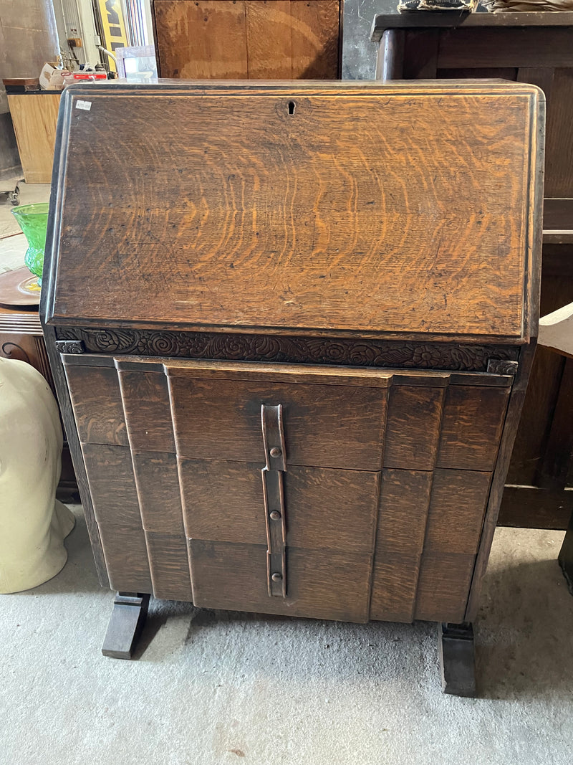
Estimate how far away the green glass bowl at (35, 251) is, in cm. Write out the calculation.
Opposite edges: (39, 203), (39, 286)
True span ≈ 23.1 cm
Span in the image = 286 - 203 = 83 px
Focal length ≈ 570 px
Distance from the camera = focal length · true span / span in the image = 570 · 23.1 / 83 = 158.6 cm
